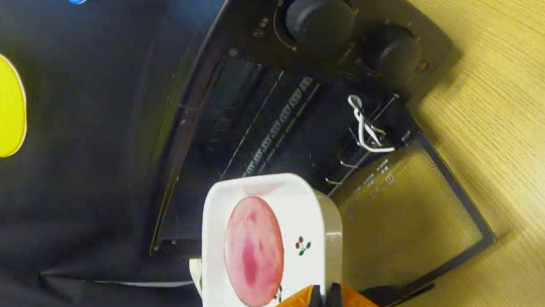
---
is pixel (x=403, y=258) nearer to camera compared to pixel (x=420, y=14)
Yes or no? No
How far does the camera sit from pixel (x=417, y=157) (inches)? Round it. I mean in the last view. 10
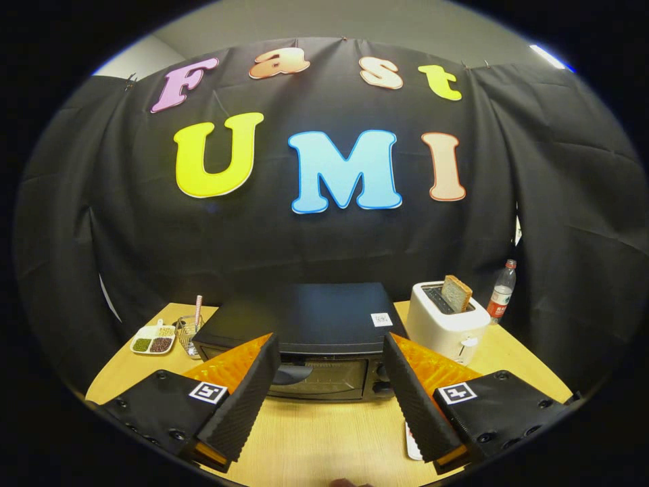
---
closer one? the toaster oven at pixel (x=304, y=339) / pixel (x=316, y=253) toaster oven at pixel (x=304, y=339)
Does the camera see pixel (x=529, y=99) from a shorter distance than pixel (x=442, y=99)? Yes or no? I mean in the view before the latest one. Yes
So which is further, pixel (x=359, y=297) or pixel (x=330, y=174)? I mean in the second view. pixel (x=330, y=174)
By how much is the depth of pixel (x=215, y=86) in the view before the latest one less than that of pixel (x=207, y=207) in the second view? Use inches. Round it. 18
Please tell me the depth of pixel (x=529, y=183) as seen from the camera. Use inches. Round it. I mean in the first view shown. 7
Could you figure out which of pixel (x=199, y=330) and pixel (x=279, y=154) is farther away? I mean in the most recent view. pixel (x=279, y=154)
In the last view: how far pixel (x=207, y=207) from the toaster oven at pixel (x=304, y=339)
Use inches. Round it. 23
